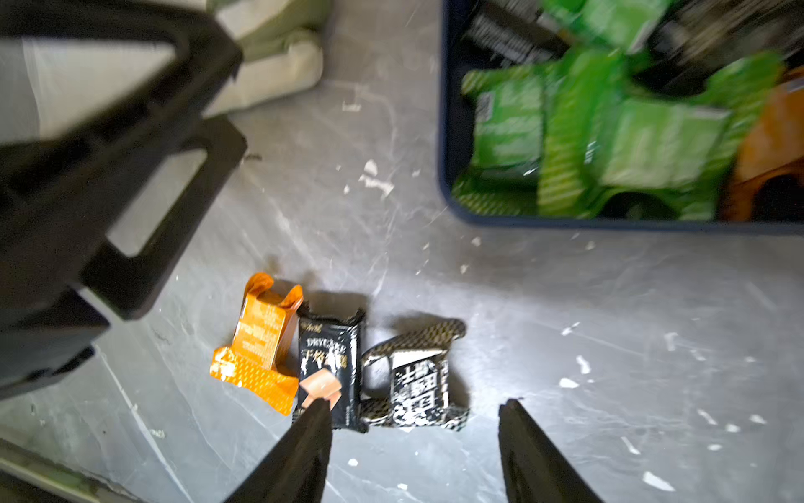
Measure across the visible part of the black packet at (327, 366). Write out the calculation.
Physical size ≈ 4.2 cm
Edge pixels: (299, 366), (361, 368)
Apparent size = √((361 - 299)² + (368 - 366)²) = 62 px
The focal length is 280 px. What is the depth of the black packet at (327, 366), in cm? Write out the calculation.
Depth = focal length · physical size / apparent size = 280 · 4.2 / 62 = 19.0 cm
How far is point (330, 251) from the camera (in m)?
0.194
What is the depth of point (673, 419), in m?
0.161
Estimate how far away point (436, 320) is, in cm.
18.3
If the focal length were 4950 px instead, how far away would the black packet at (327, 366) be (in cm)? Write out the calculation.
Depth = focal length · physical size / apparent size = 4950 · 4.2 / 62 = 335.3 cm
